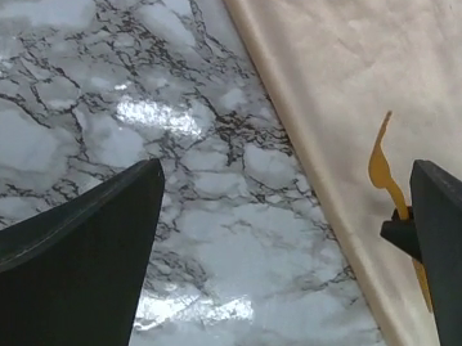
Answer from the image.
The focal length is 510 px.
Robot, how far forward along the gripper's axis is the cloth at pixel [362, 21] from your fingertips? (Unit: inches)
7.4
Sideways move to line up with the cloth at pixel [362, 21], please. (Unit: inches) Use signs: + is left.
-1.7
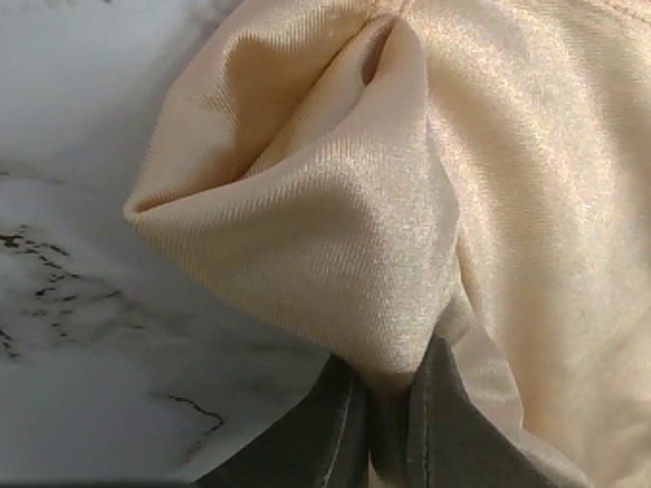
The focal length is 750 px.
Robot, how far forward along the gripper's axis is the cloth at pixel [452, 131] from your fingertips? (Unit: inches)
1.4
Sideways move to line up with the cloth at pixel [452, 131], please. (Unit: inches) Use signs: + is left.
-0.4
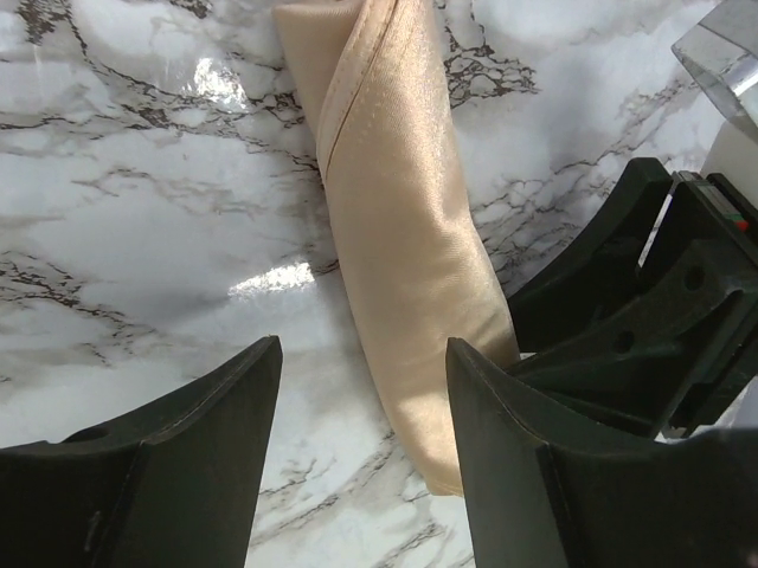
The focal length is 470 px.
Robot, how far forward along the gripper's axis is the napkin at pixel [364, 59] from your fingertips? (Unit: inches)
1.7
